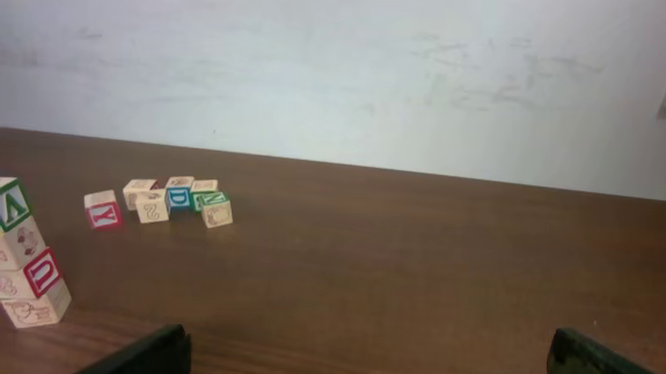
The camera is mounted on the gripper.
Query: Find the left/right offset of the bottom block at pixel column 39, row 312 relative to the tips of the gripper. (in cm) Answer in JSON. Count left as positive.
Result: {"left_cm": 26.5}
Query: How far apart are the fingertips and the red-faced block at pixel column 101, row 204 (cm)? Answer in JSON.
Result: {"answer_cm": 44.5}
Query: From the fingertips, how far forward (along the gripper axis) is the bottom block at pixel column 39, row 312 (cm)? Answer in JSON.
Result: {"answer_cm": 16.4}
